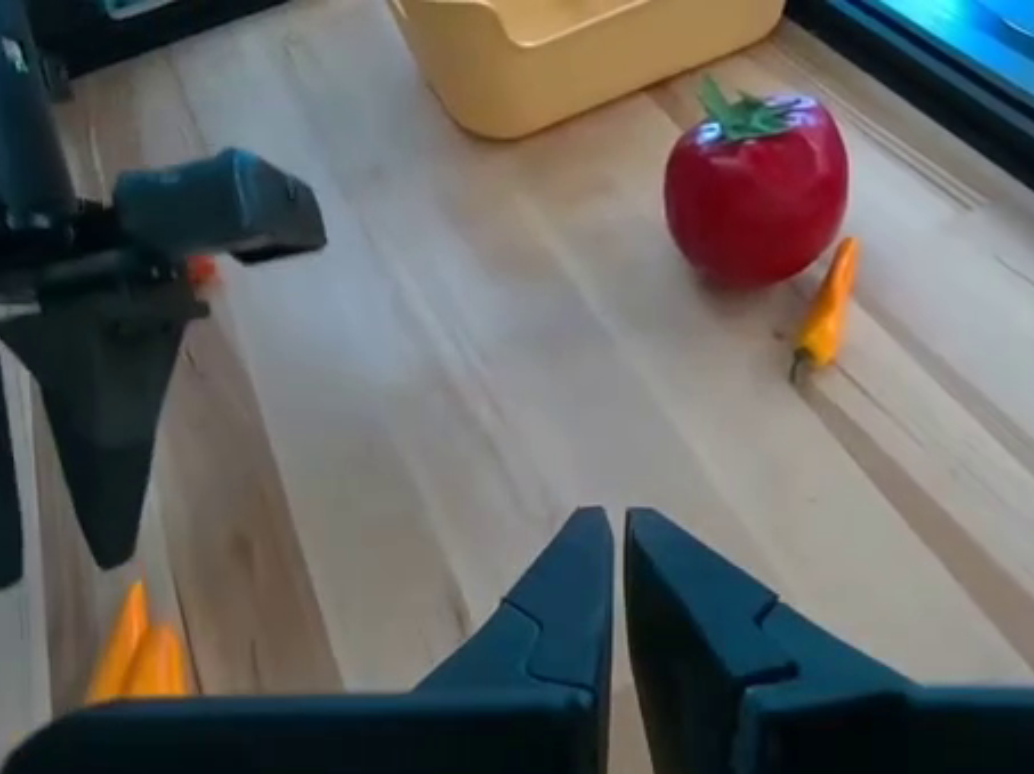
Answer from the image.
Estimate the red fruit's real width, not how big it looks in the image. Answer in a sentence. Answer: It measures about 62 mm.
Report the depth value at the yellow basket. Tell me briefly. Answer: Roughly 316 mm from the viewpoint.
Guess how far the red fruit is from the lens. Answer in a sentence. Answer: The depth is 243 mm.
